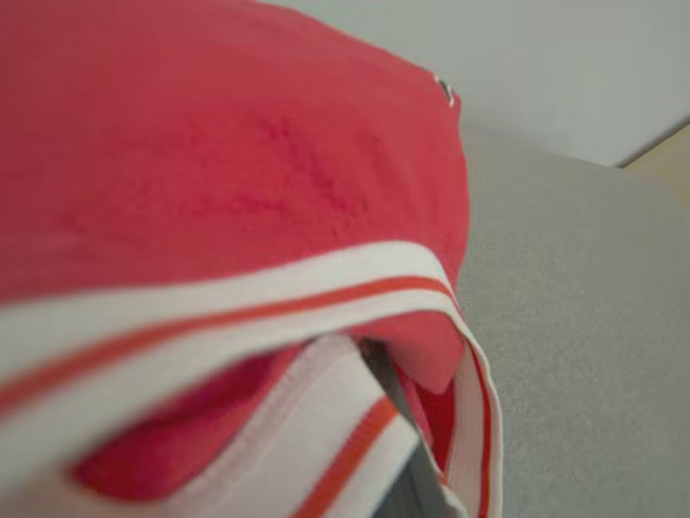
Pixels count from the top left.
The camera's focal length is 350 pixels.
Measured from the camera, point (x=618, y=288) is 276 mm away.
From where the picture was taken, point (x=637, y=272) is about 303 mm away.
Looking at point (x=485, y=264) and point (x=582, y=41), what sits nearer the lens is point (x=485, y=264).
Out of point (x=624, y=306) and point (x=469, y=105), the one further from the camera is point (x=469, y=105).
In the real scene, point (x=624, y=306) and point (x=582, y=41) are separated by 434 mm, point to point.
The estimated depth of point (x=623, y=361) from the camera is 229 mm.
